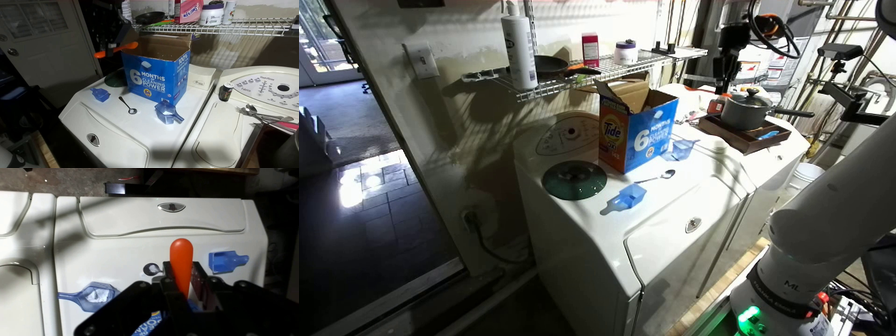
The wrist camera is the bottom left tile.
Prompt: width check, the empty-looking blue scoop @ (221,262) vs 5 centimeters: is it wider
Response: yep

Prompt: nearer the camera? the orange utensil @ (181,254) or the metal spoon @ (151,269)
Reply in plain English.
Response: The nearer one is the orange utensil.

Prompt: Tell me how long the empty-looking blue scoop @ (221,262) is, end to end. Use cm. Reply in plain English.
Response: It comes to about 11.8 centimeters.

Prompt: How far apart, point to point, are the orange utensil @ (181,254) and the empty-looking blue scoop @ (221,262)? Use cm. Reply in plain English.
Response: Just about 44.9 centimeters.

